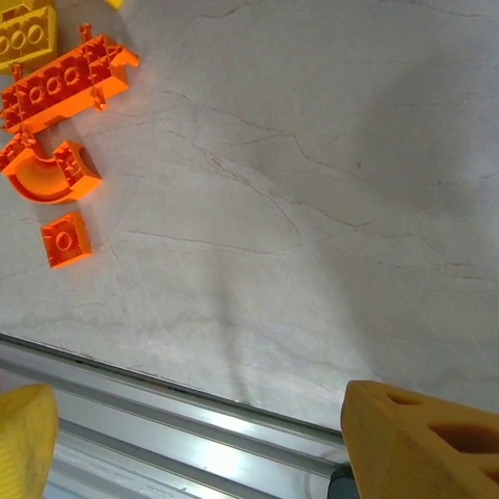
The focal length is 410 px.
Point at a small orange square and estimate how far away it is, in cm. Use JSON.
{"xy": [67, 239], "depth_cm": 28.8}
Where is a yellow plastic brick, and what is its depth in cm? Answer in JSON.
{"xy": [21, 38], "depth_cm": 29.6}
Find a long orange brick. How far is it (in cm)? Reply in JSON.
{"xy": [63, 82], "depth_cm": 27.7}
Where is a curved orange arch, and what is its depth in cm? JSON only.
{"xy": [43, 175], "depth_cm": 29.5}
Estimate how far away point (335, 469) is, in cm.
22.4
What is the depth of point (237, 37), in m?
0.248
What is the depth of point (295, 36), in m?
0.234
